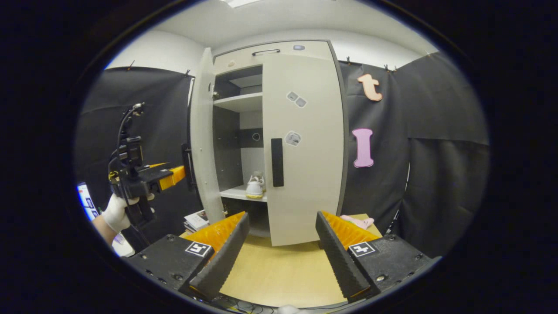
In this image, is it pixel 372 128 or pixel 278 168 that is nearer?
pixel 278 168

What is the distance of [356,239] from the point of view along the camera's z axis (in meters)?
0.08

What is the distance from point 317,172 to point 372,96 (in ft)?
3.13

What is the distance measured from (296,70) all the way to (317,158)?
0.33 m

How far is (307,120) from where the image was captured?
1.282 ft

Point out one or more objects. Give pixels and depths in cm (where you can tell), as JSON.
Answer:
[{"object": "pink cloth", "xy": [357, 222]}, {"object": "table", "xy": [279, 274]}, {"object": "black handle", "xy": [277, 162], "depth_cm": 38.8}, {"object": "pale shoe cabinet", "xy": [279, 48]}]

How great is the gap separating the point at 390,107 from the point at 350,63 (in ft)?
1.80

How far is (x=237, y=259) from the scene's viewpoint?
46.1cm

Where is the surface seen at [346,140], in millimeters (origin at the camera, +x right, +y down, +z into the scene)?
(221, -72, 423)

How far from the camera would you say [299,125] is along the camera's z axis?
0.39 meters

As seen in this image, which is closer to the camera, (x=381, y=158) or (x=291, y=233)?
(x=291, y=233)

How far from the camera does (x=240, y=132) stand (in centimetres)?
77.8

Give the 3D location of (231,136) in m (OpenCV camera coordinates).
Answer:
(-0.247, -0.135, 0.670)

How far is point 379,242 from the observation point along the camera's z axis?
6.2 centimetres

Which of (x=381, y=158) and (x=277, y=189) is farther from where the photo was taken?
(x=381, y=158)

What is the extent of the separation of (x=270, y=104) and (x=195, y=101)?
8.80 inches

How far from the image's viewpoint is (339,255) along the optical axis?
0.224 ft

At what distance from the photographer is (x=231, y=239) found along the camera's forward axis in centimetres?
9.0
